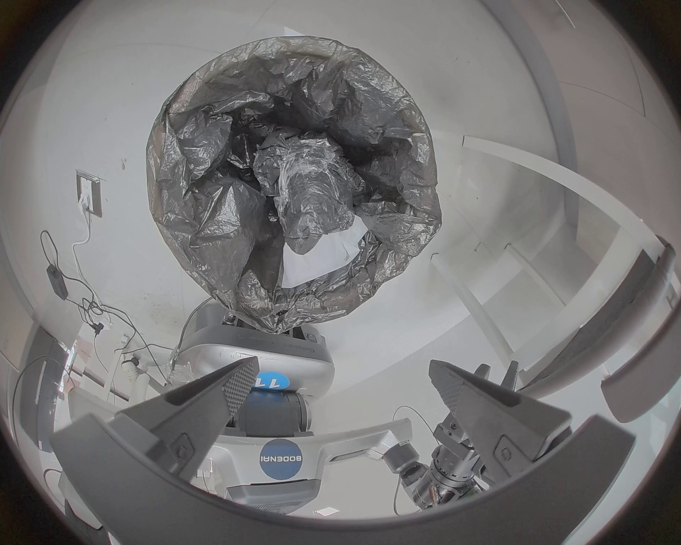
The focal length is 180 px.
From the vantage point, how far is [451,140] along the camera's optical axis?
0.30 metres

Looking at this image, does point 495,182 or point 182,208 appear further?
point 495,182

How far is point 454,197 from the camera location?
397mm

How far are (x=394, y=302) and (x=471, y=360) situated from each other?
2.054 ft

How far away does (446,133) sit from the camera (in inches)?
11.36

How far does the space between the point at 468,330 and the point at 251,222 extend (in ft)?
3.70

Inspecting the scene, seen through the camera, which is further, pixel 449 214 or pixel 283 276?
pixel 449 214

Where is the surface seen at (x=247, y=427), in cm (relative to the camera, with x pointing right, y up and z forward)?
(-18.1, -30.0, 26.6)

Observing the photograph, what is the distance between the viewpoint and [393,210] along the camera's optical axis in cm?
14.1

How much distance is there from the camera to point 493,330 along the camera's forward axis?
1.011 ft

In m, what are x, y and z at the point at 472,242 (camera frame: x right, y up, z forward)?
(0.435, 0.100, 0.514)

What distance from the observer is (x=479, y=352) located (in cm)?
76.6

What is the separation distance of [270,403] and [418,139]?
0.49 m

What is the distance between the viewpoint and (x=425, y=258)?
0.53 meters

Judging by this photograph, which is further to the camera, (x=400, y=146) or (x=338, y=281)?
(x=338, y=281)

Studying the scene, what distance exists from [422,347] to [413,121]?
1235 mm

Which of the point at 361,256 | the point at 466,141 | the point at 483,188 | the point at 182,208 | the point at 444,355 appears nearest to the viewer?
the point at 182,208

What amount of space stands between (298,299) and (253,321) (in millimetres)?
56

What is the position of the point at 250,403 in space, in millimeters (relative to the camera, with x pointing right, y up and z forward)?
(-194, -280, 317)

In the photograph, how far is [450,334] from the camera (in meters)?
0.95

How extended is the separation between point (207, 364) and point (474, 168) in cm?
75.3

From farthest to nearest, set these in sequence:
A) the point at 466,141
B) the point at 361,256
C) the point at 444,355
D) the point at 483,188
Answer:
the point at 444,355 → the point at 483,188 → the point at 466,141 → the point at 361,256

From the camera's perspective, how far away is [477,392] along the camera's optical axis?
5.0cm
